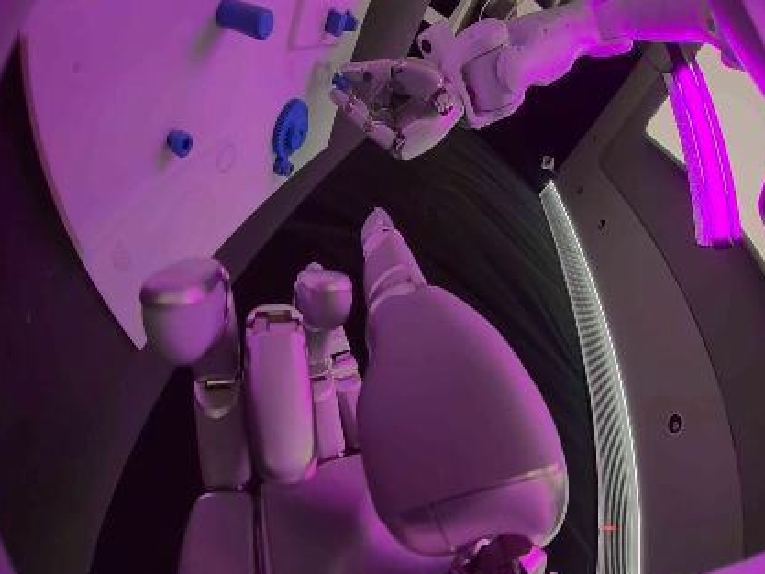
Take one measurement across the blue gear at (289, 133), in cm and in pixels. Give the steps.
Physical size ≈ 7.7 cm
Opposite edges: (277, 172), (300, 100)
Apparent size = √((300 − 277)² + (172 − 100)²) = 76 px
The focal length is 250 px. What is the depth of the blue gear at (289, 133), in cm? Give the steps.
Depth = focal length × physical size / apparent size = 250 × 7.7 / 76 = 25.3 cm
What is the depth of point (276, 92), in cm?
20.4
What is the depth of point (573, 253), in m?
2.02
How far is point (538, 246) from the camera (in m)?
1.89
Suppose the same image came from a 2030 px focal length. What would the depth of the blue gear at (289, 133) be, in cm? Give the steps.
Depth = focal length × physical size / apparent size = 2030 × 7.7 / 76 = 205.7 cm
